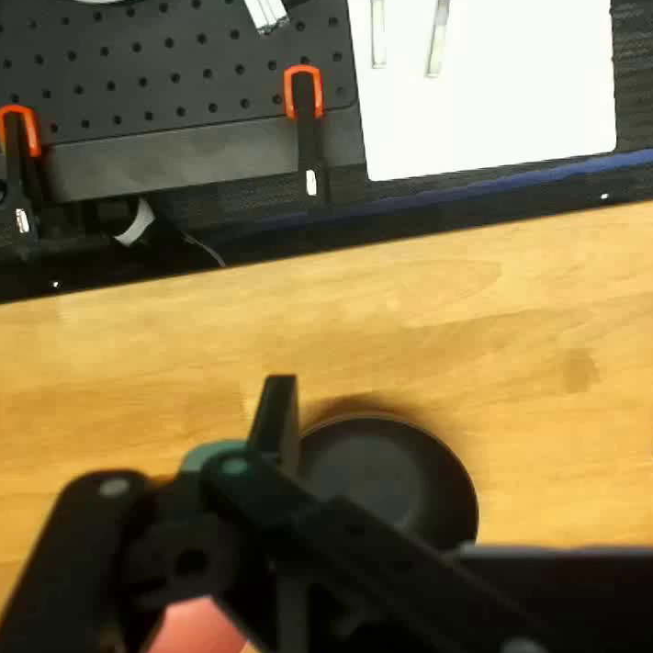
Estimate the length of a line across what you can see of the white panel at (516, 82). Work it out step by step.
Actual size ≈ 20.0 cm
Endpoints: (358, 88), (613, 79)
Size in pixels = sqrt((613 - 358)^2 + (88 - 79)^2) = 255 px
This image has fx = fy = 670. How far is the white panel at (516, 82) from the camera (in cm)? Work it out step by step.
Depth = focal length * actual size / size in pixels = 670 * 20.0 / 255 = 52.5 cm
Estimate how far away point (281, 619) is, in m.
0.098
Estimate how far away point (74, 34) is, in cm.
51.9
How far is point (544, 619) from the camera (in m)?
0.079
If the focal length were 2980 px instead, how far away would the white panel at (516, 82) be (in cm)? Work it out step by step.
Depth = focal length * actual size / size in pixels = 2980 * 20.0 / 255 = 233.7 cm
